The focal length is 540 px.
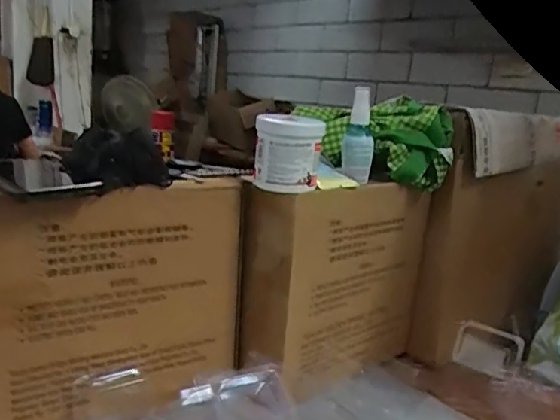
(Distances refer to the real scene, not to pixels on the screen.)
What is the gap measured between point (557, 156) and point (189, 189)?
0.618m

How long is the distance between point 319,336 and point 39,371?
32.4 cm

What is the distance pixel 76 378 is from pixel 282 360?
229 mm

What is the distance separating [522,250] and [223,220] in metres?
0.533

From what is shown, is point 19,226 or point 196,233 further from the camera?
point 196,233

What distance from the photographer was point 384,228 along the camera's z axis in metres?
0.738

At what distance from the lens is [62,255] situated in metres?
0.547

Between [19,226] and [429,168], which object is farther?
[429,168]

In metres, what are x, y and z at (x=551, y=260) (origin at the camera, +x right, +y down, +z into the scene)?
(0.470, 0.087, 0.944)

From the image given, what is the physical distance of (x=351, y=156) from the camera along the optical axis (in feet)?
2.246

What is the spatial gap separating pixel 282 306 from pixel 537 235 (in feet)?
1.642

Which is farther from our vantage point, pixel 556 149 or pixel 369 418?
pixel 556 149

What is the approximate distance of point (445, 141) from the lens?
0.729 meters

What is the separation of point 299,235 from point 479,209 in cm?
33.3

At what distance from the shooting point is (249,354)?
0.672 m

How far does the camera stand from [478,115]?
766 mm

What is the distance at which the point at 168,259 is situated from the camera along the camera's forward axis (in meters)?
0.616

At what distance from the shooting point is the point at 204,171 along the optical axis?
633mm

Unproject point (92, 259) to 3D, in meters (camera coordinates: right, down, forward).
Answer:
(-0.193, 0.051, 0.561)

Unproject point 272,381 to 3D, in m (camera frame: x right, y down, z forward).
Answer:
(-0.008, 0.196, 0.621)

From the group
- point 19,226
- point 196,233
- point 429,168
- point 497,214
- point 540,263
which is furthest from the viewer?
point 540,263

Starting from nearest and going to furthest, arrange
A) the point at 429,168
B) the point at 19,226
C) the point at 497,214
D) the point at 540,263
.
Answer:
1. the point at 19,226
2. the point at 429,168
3. the point at 497,214
4. the point at 540,263

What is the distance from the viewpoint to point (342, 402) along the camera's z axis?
69.7cm
